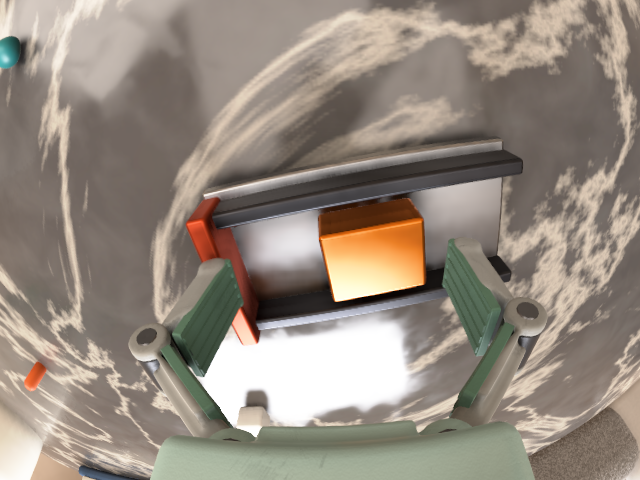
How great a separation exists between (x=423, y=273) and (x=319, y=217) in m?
0.054

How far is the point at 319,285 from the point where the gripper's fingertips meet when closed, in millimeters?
39

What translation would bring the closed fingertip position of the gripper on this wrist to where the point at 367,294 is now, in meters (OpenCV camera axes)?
(0.015, 0.012, 0.010)

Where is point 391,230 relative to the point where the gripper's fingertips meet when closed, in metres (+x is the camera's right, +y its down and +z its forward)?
(0.022, -0.017, -0.006)

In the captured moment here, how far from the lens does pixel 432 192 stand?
147 millimetres

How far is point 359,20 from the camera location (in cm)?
11.9

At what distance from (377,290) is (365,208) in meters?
0.038

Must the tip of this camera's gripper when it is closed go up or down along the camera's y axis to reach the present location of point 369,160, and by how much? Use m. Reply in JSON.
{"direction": "up", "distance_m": 0.048}

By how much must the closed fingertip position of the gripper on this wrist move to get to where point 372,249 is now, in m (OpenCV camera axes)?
(0.015, -0.009, -0.002)

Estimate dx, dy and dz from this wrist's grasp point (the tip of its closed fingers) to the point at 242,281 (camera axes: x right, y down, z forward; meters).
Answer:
(-0.045, 0.008, 0.019)

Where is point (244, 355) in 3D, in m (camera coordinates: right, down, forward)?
(-0.056, 0.085, 0.222)

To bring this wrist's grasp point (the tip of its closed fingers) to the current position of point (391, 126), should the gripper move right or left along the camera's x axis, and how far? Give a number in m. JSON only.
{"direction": "right", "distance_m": 0.027}

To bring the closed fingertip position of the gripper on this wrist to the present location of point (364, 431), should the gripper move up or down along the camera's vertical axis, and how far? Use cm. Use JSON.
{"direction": "down", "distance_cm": 2.4}

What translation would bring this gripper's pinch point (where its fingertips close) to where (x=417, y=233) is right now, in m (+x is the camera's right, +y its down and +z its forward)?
(0.034, -0.016, -0.005)

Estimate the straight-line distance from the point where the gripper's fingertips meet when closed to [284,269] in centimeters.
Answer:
4.0

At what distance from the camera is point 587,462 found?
2.185 feet

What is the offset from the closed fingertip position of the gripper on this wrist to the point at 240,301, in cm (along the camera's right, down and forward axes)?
(-4.2, 1.4, 0.1)

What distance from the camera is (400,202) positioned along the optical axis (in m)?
0.143

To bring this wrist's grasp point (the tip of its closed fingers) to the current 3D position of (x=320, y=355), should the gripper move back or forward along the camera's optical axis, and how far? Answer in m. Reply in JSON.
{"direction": "forward", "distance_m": 0.087}

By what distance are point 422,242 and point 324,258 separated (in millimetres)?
43
